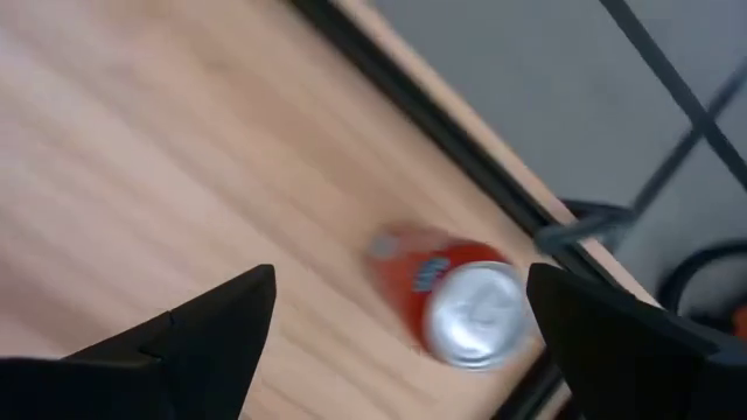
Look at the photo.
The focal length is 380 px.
[request] What is the vertical displacement of the red can from the gripper axis in the end effector's frame?
[reply] Down: 1.5 inches
[request] left/right distance from the fingertips to the red can
[reply] Right: 1.1 inches
[request] How deep is the red can relative to the fingertips, in the gripper's pointing direction?
[reply] 2.2 inches
